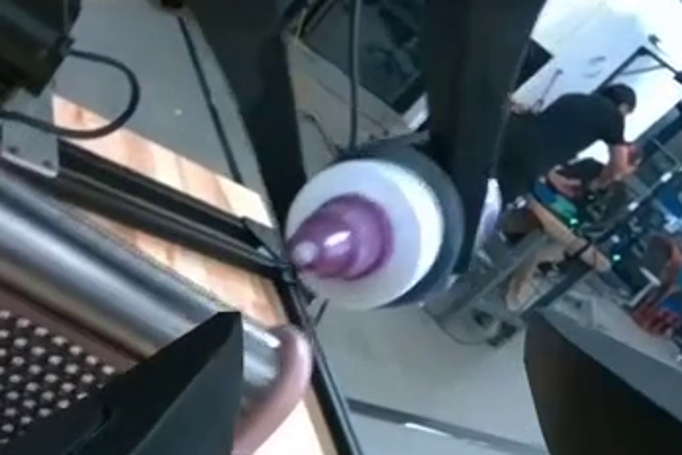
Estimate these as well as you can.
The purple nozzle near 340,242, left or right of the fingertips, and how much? left 1.1 cm
